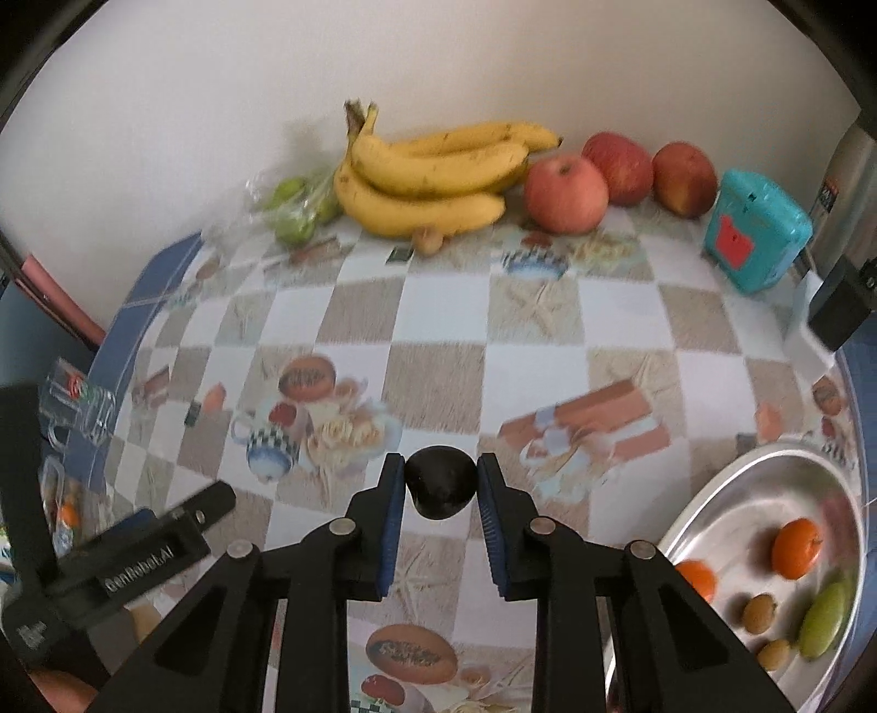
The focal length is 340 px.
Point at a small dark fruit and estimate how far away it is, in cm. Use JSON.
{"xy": [440, 490], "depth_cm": 11.0}
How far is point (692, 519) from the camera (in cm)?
11.6
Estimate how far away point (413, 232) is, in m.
0.265
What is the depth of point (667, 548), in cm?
11.4
